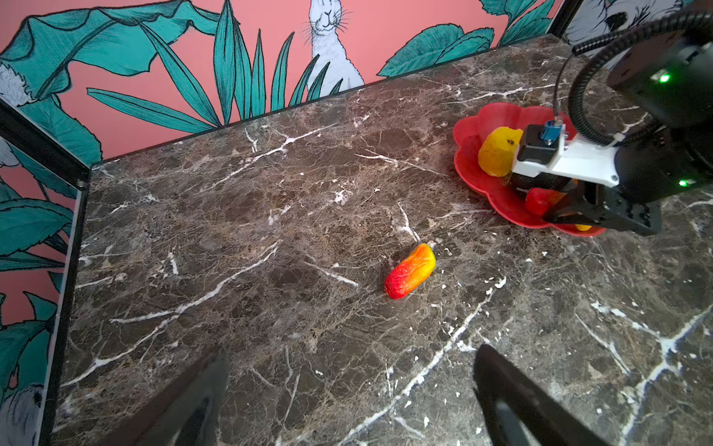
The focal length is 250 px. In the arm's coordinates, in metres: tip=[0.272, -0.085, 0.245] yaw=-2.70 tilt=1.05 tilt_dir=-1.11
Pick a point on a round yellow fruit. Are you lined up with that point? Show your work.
Round yellow fruit: at (496, 152)
Spot straight below the gripper: (355, 384)
Error right in the picture ≈ 0.219 m
Error up in the picture ≈ 0.276 m
Picture right, in the arm's axes = (cos(yaw), sin(yaw)) = (cos(-2.70), sin(-2.70)) = (-0.904, -0.427)
Picture up, in the arm's axes = (-sin(yaw), cos(yaw)) = (0.427, -0.904)
Move = error right × picture right + error up × picture up = 0.219 × (-0.904, -0.427) + 0.276 × (0.427, -0.904) = (-0.080, -0.343) m
Target = tip + move = (0.272, -0.085) + (-0.080, -0.343) = (0.192, -0.428) m
Length of the move = √((-0.080)² + (-0.343)²) = 0.352 m
Lined up (within 0.02 m)? 0.352 ≥ 0.02, so no
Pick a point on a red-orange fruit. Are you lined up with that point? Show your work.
Red-orange fruit: at (537, 200)
Spot straight below the gripper: (355, 384)
Error right in the picture ≈ 0.253 m
Error up in the picture ≈ 0.196 m
Picture right, in the arm's axes = (cos(yaw), sin(yaw)) = (cos(-2.70), sin(-2.70)) = (-0.904, -0.427)
Picture up, in the arm's axes = (-sin(yaw), cos(yaw)) = (0.427, -0.904)
Move = error right × picture right + error up × picture up = 0.253 × (-0.904, -0.427) + 0.196 × (0.427, -0.904) = (-0.145, -0.285) m
Target = tip + move = (0.272, -0.085) + (-0.145, -0.285) = (0.127, -0.370) m
Length of the move = √((-0.145)² + (-0.285)²) = 0.320 m
Lined up (within 0.02 m)? 0.320 ≥ 0.02, so no
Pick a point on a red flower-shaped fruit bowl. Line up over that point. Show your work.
Red flower-shaped fruit bowl: at (469, 154)
Spot straight below the gripper: (355, 384)
Error right in the picture ≈ 0.204 m
Error up in the picture ≈ 0.316 m
Picture right, in the arm's axes = (cos(yaw), sin(yaw)) = (cos(-2.70), sin(-2.70)) = (-0.904, -0.427)
Picture up, in the arm's axes = (-sin(yaw), cos(yaw)) = (0.427, -0.904)
Move = error right × picture right + error up × picture up = 0.204 × (-0.904, -0.427) + 0.316 × (0.427, -0.904) = (-0.049, -0.373) m
Target = tip + move = (0.272, -0.085) + (-0.049, -0.373) = (0.223, -0.458) m
Length of the move = √((-0.049)² + (-0.373)²) = 0.376 m
Lined up before the move (within 0.02 m)? 0.376 ≥ 0.02, so no
